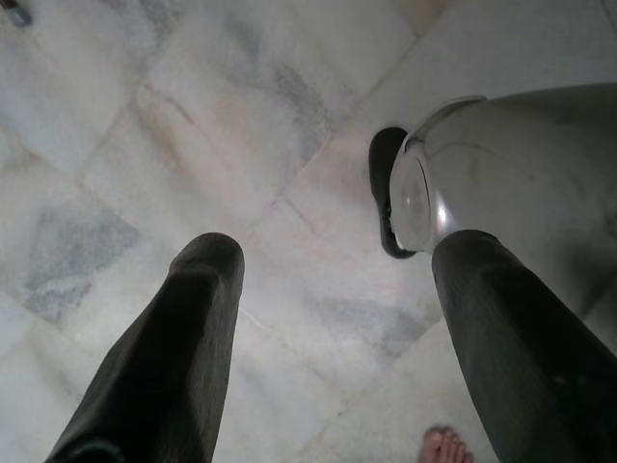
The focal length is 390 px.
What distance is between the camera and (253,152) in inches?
22.78

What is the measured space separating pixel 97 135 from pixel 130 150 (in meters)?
0.06

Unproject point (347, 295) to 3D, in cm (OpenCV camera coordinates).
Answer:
(5.5, 10.0, 61.0)

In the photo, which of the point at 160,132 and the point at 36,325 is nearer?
the point at 160,132

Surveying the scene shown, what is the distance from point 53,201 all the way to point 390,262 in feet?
1.77

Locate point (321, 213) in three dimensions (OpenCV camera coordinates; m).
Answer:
(0.014, -0.026, 0.589)

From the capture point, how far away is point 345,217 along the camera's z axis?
0.59m

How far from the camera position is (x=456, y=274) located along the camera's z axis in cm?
9.0

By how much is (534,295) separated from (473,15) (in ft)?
1.93

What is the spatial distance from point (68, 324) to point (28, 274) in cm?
10.6

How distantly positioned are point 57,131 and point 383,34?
1.672 ft

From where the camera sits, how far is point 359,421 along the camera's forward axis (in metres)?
0.64

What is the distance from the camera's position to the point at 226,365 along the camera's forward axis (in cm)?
8.4

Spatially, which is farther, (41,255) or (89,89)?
(41,255)

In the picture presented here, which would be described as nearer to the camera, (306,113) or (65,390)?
(306,113)

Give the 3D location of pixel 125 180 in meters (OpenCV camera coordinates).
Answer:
(-0.288, -0.078, 0.601)

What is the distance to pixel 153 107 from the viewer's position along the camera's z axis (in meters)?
0.58

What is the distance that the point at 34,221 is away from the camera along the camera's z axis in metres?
0.63

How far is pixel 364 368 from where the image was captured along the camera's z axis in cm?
62.8

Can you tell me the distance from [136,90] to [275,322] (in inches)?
16.21

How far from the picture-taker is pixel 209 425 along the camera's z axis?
0.07m
